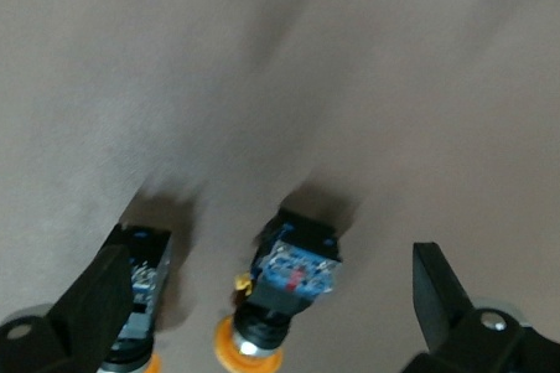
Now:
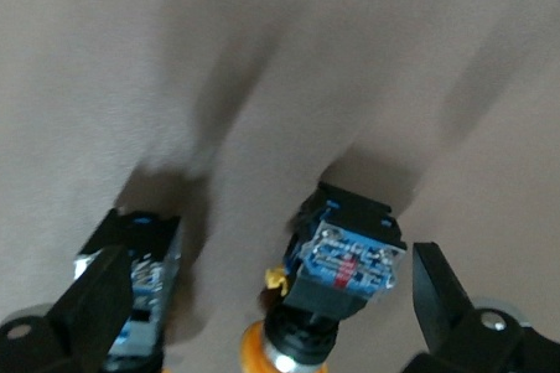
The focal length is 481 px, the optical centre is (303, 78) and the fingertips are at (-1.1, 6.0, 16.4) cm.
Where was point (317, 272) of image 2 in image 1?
[273, 278]
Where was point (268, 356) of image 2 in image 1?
[235, 342]
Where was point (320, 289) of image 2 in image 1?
[275, 291]
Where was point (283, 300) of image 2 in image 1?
[247, 299]
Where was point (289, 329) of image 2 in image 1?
[252, 321]
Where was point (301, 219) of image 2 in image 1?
[264, 237]
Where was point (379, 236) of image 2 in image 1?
[322, 252]
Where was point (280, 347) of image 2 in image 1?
[245, 335]
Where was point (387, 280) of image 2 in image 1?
[327, 285]
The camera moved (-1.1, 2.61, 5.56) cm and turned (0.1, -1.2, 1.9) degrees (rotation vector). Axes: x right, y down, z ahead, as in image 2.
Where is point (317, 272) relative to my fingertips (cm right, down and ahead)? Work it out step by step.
Same point in image 1: (273, 278)
Lens distortion: small
Without the rotation = (273, 278) rotated by (-0.1, 1.2, -1.9) degrees = (290, 280)
Disparity in x = 290 - 317 = -27 px
Pixels from centre = 290 - 303 = -13 px
Depth = (focal length × move right - pixels from centre × move ahead) / disparity = (481 × (-1.1) - (-13) × 5.56) / (-27) = (-529.1 - (-72.28)) / (-27) = -456.82 / (-27) = 16.9 cm
Right of the camera = (x - centre x) × depth / focal length = (317 - 303) × 16.9 / 481 = 0.5 cm
Down from the camera = (y - centre y) × depth / focal length = (272 - 78) × 16.9 / 481 = 6.8 cm
From the fingertips = (right, down, depth) - fingertips = (0.5, 6.8, 16.9) - (-1.1, 6.0, 16.4) = (1.6, 0.8, 0.5) cm
Between the fingers? yes
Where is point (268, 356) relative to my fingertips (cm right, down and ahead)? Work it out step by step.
Same point in image 1: (235, 342)
Lens distortion: small
Without the rotation = (235, 342) rotated by (-0.1, 1.2, -1.9) degrees = (254, 344)
Disparity in x = 254 - 268 = -14 px
Pixels from centre = 254 - 303 = -49 px
Depth = (focal length × move right - pixels from centre × move ahead) / disparity = (481 × (-1.1) - (-49) × 5.56) / (-14) = (-529.1 - (-272.44)) / (-14) = -256.66 / (-14) = 18.3 cm
Right of the camera = (x - centre x) × depth / focal length = (268 - 303) × 18.3 / 481 = -1.3 cm
Down from the camera = (y - centre y) × depth / focal length = (356 - 78) × 18.3 / 481 = 10.6 cm
From the fingertips = (right, down, depth) - fingertips = (-1.3, 10.6, 18.3) - (-1.1, 6.0, 16.4) = (-0.2, 4.6, 1.9) cm
Between the fingers? no
